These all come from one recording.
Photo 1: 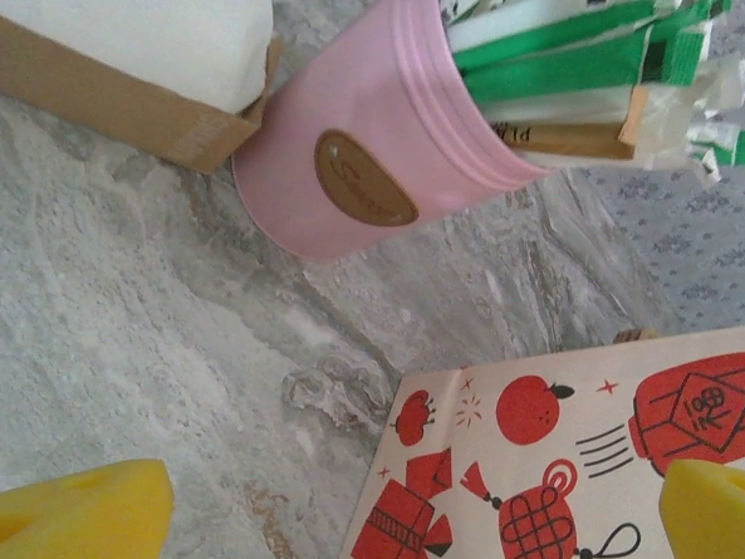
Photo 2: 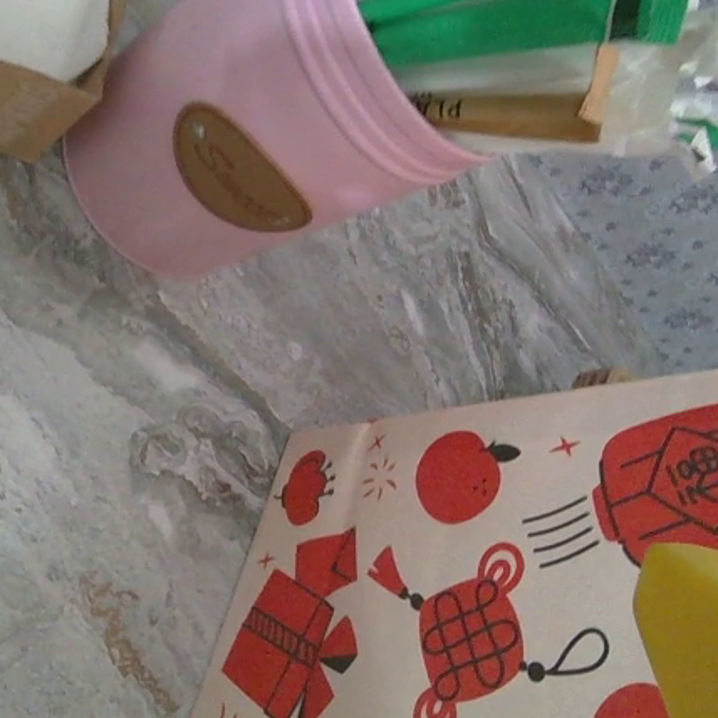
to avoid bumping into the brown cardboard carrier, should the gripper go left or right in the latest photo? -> Right
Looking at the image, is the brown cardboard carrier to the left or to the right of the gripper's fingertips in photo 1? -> Left
